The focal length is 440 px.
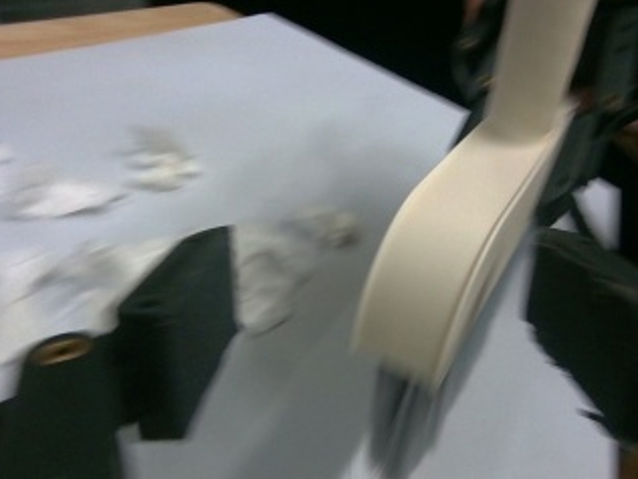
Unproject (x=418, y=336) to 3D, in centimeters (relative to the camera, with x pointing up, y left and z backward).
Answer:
(-2.1, -2.1, -9.3)

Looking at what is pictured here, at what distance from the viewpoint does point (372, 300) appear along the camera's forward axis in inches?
3.76

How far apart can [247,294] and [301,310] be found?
0.032m

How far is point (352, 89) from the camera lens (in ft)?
1.619

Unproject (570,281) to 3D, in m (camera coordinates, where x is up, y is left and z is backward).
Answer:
(-0.008, -0.046, -0.078)

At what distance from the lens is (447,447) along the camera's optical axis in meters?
0.210

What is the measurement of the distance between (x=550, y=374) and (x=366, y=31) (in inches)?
25.93

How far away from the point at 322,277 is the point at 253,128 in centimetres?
17.1

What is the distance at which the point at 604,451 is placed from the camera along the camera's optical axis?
0.228 m

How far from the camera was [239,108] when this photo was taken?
398mm

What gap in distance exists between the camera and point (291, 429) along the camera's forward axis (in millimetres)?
198

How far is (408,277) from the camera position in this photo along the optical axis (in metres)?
0.093

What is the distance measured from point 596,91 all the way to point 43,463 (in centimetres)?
17.2

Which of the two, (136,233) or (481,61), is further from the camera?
(136,233)

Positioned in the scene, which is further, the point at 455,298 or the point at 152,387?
the point at 455,298

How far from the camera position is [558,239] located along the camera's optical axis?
86 mm

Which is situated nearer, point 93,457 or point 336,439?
point 93,457

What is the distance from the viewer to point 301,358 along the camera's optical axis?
0.226m

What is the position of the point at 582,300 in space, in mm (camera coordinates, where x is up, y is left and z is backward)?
(-11, -47, -75)

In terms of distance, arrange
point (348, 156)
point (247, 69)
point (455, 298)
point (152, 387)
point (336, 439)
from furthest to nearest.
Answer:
1. point (247, 69)
2. point (348, 156)
3. point (336, 439)
4. point (455, 298)
5. point (152, 387)

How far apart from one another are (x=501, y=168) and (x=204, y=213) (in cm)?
21.3

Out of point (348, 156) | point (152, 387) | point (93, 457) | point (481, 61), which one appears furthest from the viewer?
point (348, 156)

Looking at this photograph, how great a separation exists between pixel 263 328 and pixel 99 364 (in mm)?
173
